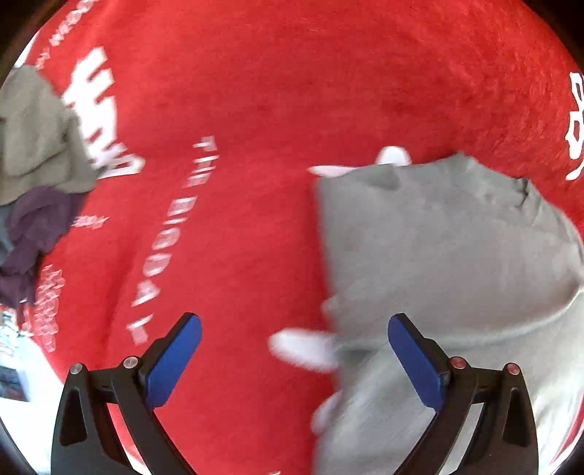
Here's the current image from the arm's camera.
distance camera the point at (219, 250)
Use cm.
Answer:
approx. 25 cm
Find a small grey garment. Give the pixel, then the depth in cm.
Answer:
(445, 252), 17 cm
